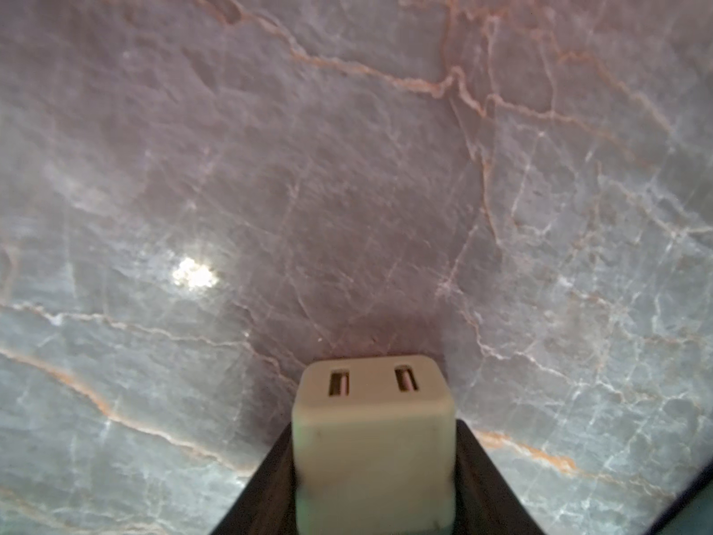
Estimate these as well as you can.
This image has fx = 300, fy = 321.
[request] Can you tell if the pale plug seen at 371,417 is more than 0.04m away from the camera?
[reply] yes
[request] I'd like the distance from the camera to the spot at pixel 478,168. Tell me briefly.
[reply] Depth: 0.083m.
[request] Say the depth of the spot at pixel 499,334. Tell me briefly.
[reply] It's 0.095m away.
